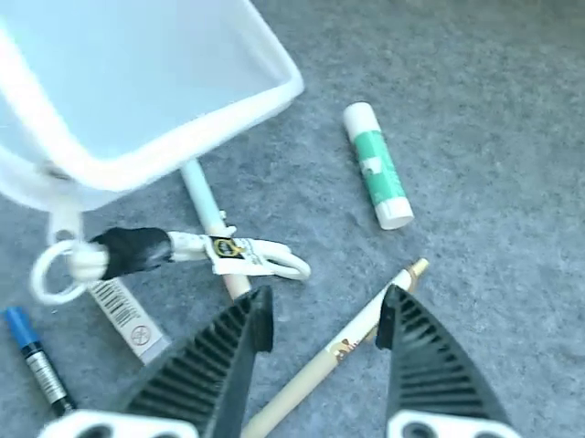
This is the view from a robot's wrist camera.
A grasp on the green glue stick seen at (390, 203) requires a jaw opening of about 1.9 cm.
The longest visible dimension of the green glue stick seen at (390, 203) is 8.7 cm.
